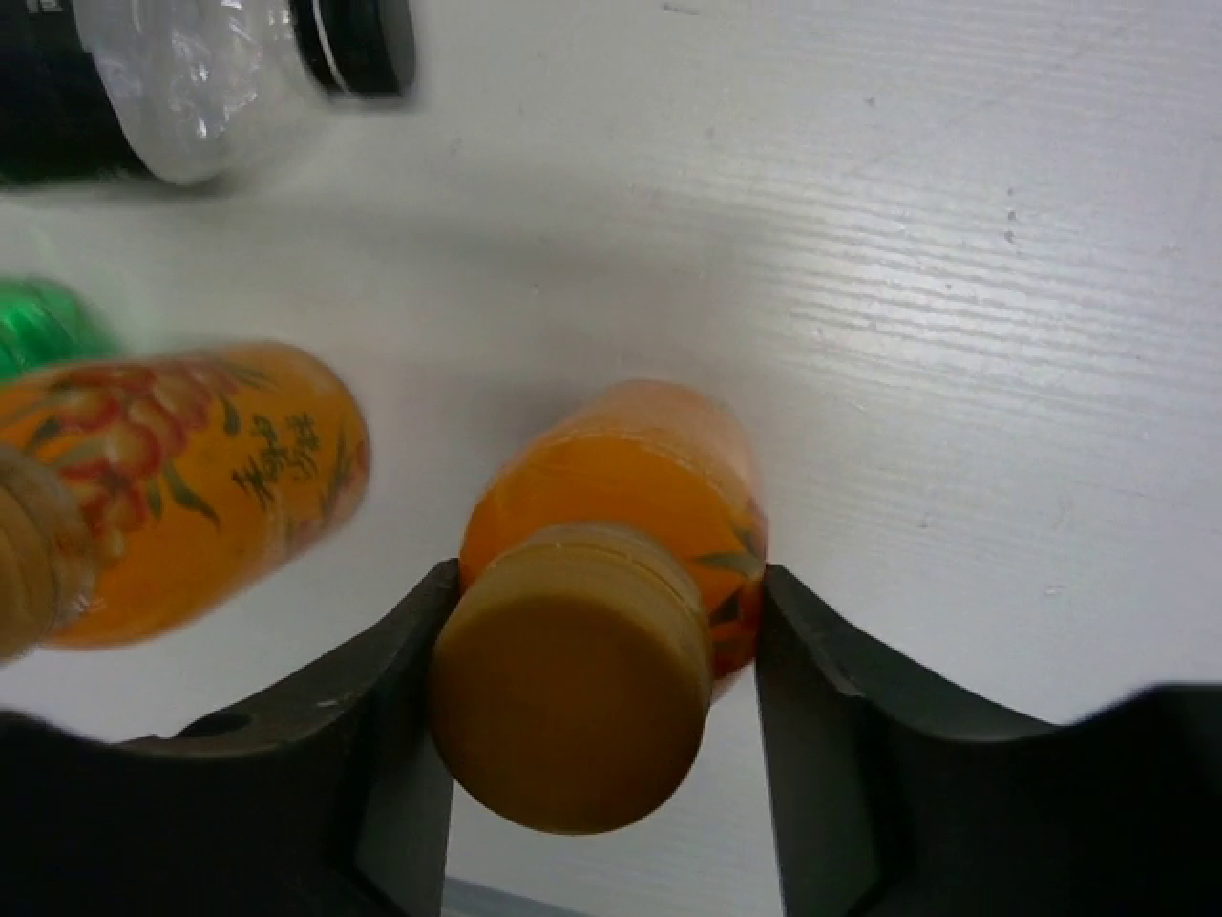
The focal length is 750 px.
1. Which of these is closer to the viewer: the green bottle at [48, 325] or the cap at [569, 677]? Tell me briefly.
The cap, it seems.
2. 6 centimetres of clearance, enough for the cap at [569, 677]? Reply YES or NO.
YES
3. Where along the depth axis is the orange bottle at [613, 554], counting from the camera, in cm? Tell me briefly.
Depth: 10.4 centimetres.
